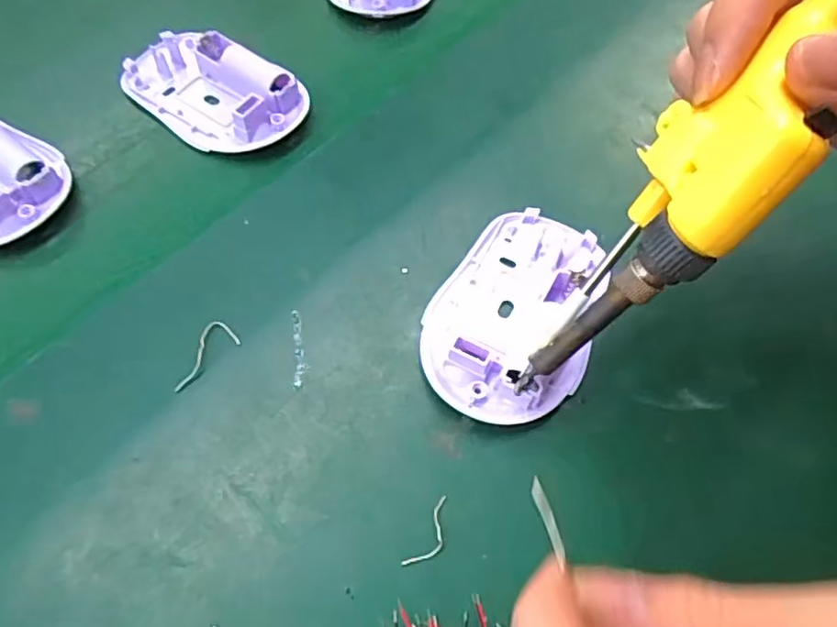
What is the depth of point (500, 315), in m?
0.246
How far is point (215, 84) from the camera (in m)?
0.299
